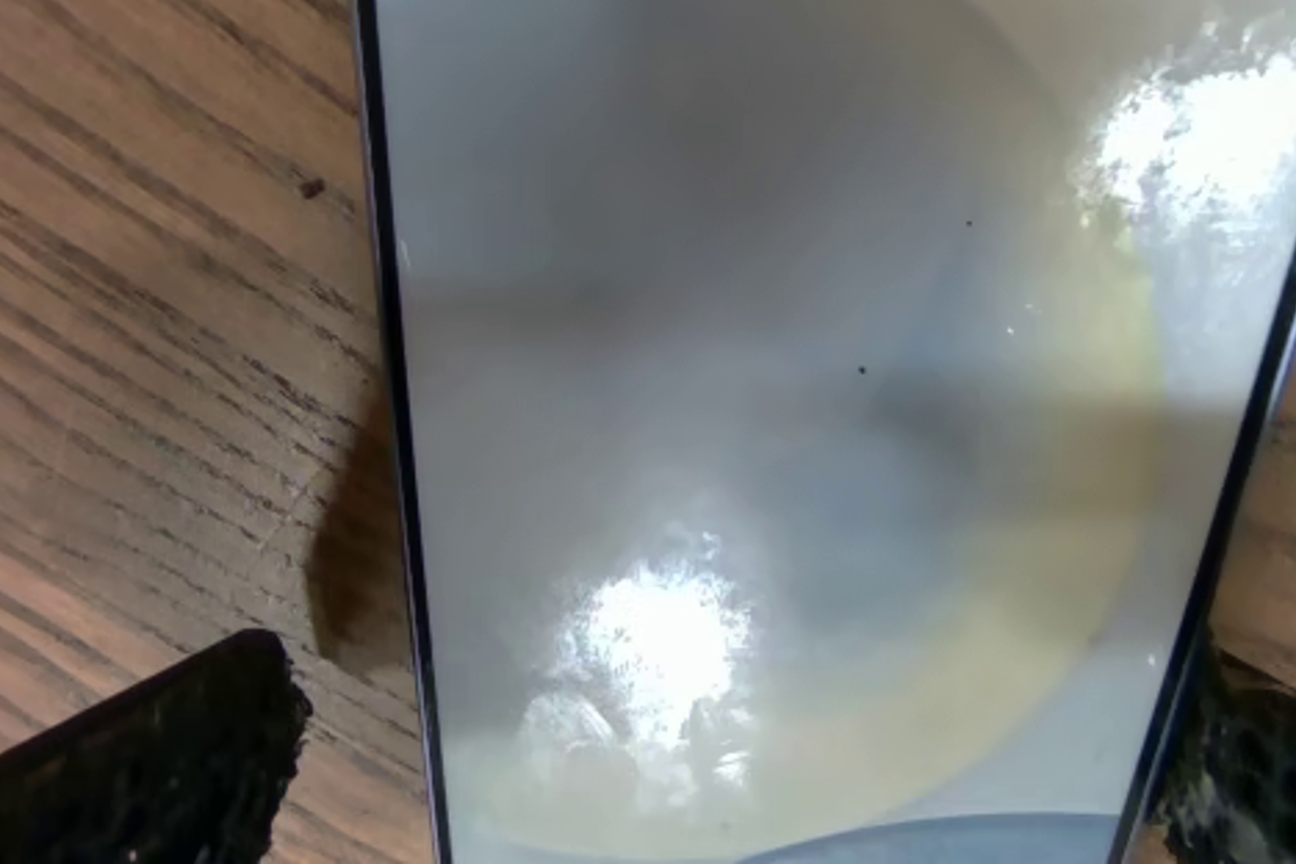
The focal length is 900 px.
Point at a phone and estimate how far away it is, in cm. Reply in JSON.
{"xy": [862, 145], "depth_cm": 7.5}
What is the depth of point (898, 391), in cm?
8.3
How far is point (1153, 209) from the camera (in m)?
0.076
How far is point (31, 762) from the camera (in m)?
0.065
